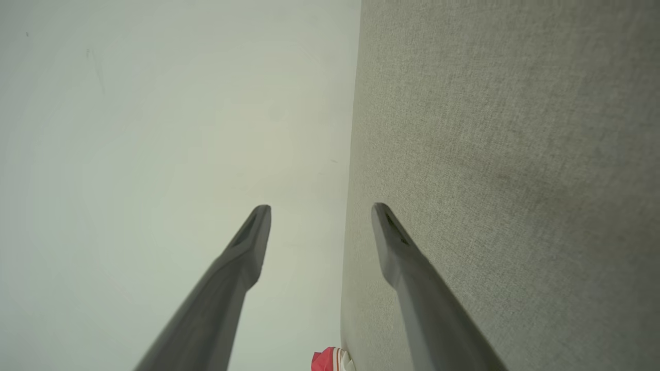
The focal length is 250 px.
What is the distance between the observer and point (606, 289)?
0.317 ft

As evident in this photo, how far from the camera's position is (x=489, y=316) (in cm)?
15.4

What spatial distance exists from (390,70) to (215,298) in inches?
10.46

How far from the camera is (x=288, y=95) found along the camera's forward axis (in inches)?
22.73

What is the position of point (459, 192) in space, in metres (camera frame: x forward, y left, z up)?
(0.168, -0.086, 0.007)

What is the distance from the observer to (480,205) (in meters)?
0.15

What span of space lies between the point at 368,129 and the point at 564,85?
239 millimetres

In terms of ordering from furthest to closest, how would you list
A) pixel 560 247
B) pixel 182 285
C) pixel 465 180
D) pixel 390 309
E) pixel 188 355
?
pixel 182 285 → pixel 390 309 → pixel 465 180 → pixel 560 247 → pixel 188 355

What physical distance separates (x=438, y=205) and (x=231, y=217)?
629 mm

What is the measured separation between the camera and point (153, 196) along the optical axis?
646mm

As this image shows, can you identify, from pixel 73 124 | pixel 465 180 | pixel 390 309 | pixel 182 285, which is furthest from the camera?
pixel 182 285

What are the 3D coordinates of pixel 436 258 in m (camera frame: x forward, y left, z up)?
(0.197, -0.082, -0.044)

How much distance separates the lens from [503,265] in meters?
0.14

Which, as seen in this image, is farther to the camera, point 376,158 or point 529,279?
point 376,158

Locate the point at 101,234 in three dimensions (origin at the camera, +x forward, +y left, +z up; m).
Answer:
(0.686, 0.651, -0.088)

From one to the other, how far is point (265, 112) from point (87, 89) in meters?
0.39

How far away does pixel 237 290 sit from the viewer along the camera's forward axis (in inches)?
2.98

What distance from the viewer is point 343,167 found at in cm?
67.3

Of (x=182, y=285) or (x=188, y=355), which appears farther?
(x=182, y=285)

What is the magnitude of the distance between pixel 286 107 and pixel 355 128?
0.26 metres

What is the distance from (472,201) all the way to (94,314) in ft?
3.87

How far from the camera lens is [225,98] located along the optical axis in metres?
0.57

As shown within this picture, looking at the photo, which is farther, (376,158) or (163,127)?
(163,127)
